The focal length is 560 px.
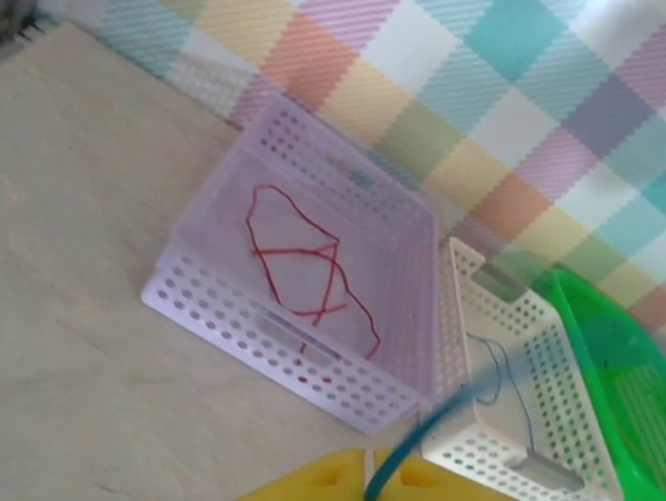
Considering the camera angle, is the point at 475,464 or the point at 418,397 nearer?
the point at 418,397

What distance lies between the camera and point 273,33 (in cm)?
67.1

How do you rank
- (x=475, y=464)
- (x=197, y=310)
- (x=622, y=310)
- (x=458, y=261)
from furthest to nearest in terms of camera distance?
1. (x=622, y=310)
2. (x=458, y=261)
3. (x=475, y=464)
4. (x=197, y=310)

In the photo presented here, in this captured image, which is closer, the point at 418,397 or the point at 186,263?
the point at 186,263

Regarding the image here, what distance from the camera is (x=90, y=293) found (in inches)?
17.14

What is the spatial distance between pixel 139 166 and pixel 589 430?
1.840ft

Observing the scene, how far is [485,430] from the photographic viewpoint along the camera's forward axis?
18.66 inches

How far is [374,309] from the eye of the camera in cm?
64.0

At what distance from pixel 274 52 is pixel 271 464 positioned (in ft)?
1.566

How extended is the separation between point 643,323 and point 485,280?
399mm

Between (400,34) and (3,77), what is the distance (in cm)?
41.4

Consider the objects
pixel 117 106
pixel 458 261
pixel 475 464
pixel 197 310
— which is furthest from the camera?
pixel 458 261

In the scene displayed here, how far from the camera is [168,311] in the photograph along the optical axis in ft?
1.492

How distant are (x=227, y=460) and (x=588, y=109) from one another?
60.6 cm

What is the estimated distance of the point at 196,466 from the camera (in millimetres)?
389

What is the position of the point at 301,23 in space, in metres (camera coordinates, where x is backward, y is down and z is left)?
(-0.663, -0.263, 0.036)

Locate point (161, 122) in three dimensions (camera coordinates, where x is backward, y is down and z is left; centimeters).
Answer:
(-64.3, -14.3, 19.0)

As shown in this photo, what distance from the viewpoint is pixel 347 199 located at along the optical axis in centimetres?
72.9

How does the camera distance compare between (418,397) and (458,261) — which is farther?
(458,261)

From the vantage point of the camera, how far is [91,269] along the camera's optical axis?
45.1 centimetres

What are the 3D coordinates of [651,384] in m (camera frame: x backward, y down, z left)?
(-0.842, 0.211, -0.501)

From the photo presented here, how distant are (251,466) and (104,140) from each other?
1.133ft

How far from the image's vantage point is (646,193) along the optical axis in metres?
0.779
